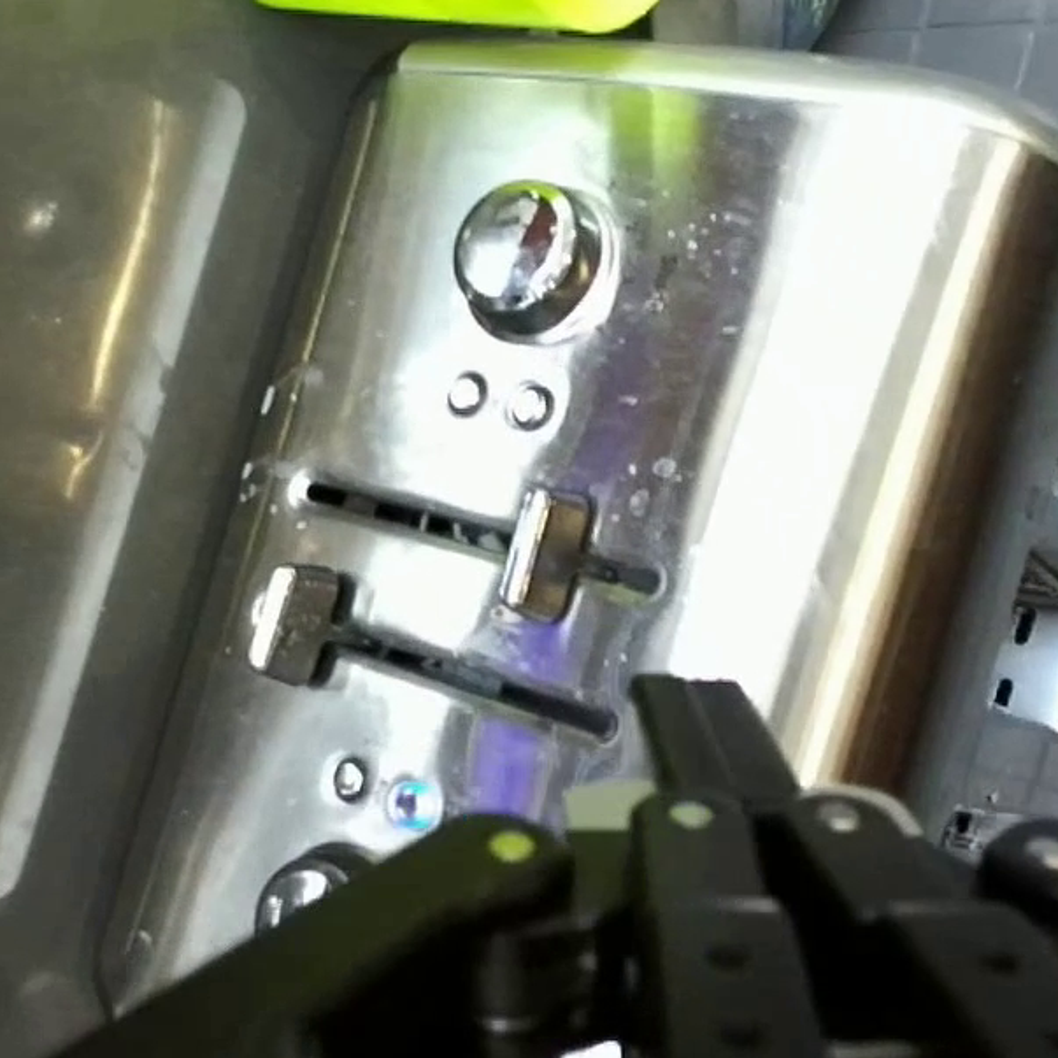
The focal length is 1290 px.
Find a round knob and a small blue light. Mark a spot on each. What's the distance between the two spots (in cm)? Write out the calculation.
Round knob: pixel (529, 243), depth: about 29.8 cm
Small blue light: pixel (413, 800), depth: about 30.6 cm
Difference in the image plane: about 13.3 cm
Depth difference = 30.6 - 29.8 = 0.8 cm
Distance = sqrt(difference in the image plane^2 + depth difference^2) = sqrt(13.3^2 + 0.8^2) = 13.3 cm
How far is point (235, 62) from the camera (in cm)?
35.2
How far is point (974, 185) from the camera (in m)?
0.275
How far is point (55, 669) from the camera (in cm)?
35.8
